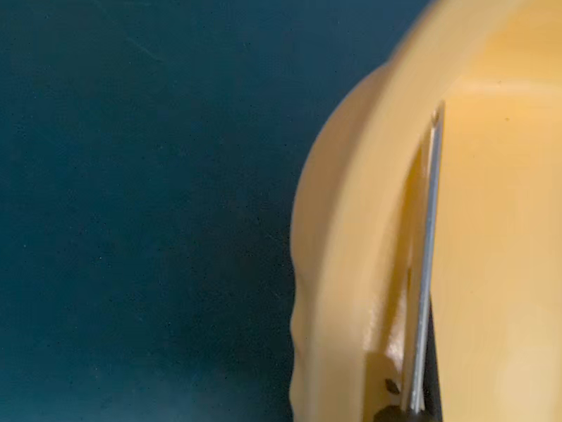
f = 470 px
Q1. What depth does the camera see the surface at (308, 30) at in m? Round it. Number only.
A1. 0.16

Q2. Between the surface at (141, 144) and the surface at (534, 224), what's the distance in m? Round it. Number only.
A2. 0.12

Q3. Camera-to-surface at (534, 224) range in m? Round it. Number only.
A3. 0.13

